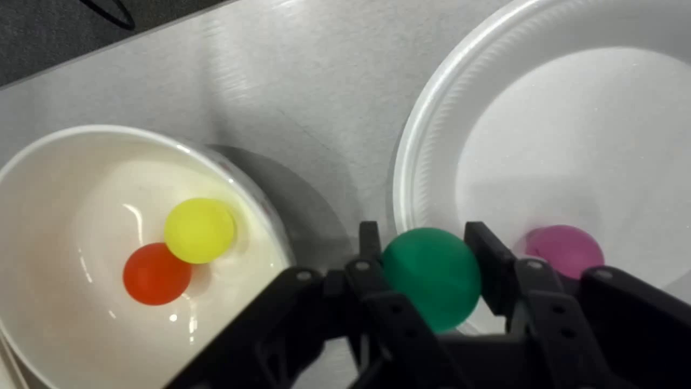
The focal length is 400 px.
Distance of the white plate near (426, 162) relative to the green ball near (431, 277)? Use a full sentence.

distance from the green ball near (431, 277) to the white plate near (426, 162) is roughly 10.2 centimeters

Distance of the orange-red ball near (156, 274) relative to the white bowl near (60, 216)? Use a full sentence.

distance from the white bowl near (60, 216) to the orange-red ball near (156, 274) is roughly 6.8 centimeters

Distance of the pink ball near (565, 249) relative to the yellow ball near (198, 230)? Use a full sentence.

distance from the yellow ball near (198, 230) to the pink ball near (565, 249) is roughly 21.2 centimeters

Is the orange-red ball near (156, 274) farther from the camera than the green ball near (431, 277), or is it the other way around? Use a full sentence.

Between the green ball near (431, 277) and the orange-red ball near (156, 274), the one that lies farther from the camera is the orange-red ball.

